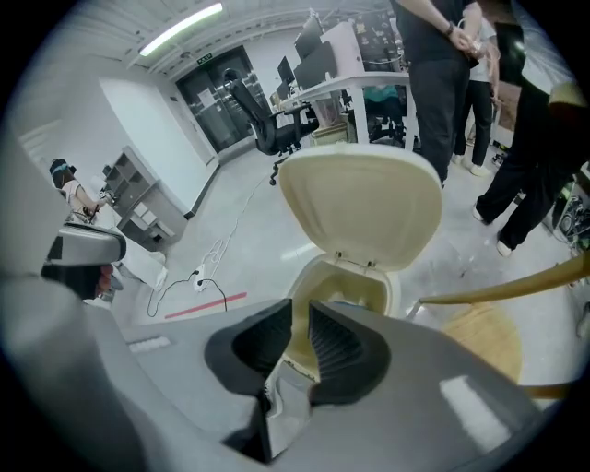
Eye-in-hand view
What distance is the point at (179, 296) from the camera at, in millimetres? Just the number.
888

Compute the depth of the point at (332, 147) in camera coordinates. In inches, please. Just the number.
3.9

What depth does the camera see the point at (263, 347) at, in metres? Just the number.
0.068

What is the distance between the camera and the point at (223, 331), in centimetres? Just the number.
5.4

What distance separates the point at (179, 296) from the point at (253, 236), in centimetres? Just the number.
82.4

